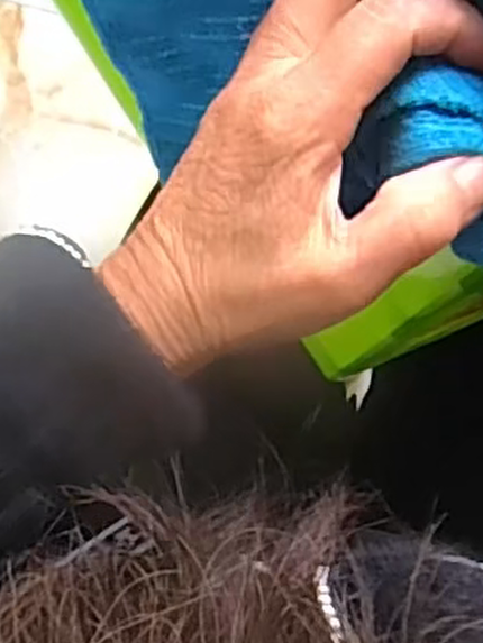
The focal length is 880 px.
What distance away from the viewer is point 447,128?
0.245 metres

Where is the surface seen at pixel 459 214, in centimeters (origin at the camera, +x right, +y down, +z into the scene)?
(6.0, -2.9, 23.9)

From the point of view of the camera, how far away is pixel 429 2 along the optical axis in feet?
0.784

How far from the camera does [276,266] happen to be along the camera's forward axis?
241mm

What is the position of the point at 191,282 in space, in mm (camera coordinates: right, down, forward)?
(-14, -11, 251)

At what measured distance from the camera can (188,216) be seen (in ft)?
0.836

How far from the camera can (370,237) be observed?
23.4cm

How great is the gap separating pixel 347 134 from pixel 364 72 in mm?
16

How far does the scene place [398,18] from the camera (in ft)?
0.774

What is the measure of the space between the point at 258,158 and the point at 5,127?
846mm

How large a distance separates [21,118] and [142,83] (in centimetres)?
70.5

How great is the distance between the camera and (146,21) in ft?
1.093

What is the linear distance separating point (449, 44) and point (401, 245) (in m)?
0.060

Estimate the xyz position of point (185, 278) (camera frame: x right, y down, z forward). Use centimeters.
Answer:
(-1.6, -1.2, 25.1)

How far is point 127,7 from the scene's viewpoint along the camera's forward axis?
32.7cm

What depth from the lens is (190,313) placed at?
0.252 m

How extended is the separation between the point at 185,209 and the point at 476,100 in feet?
0.285

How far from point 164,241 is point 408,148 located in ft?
0.243
